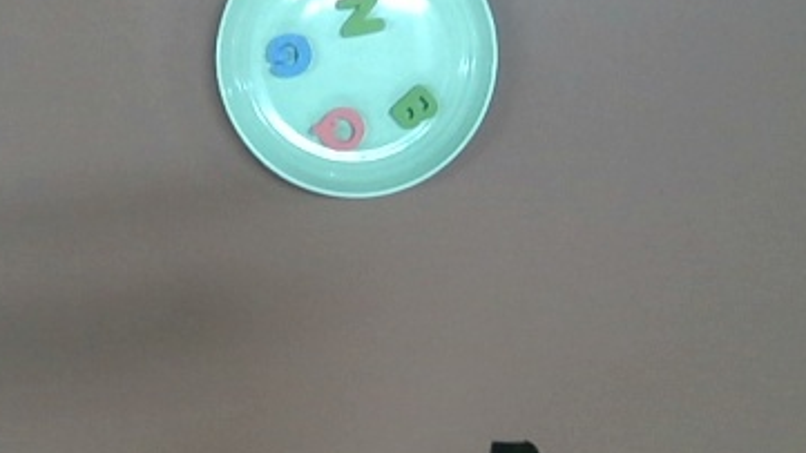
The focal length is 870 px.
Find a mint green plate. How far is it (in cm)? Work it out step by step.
Location: (356, 32)
Edges: (217, 56), (496, 56)
Apparent span = 496 − 217 = 279 px
Physical span ≈ 19.7 cm
Depth = focal length × physical span ÷ apparent span = 870 × 19.7 ÷ 279 = 61.4 cm
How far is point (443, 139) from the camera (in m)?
0.624
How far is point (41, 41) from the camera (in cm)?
63.1
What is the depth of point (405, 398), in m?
0.664
